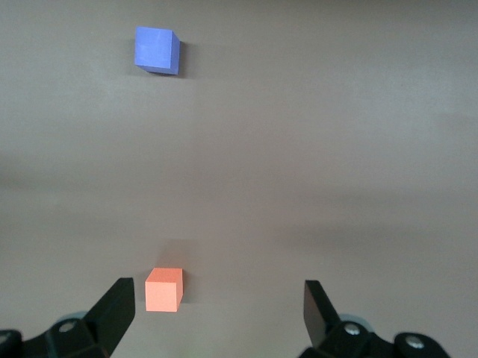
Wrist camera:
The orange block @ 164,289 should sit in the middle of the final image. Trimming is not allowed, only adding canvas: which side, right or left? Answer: left
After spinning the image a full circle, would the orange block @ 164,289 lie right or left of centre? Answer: left
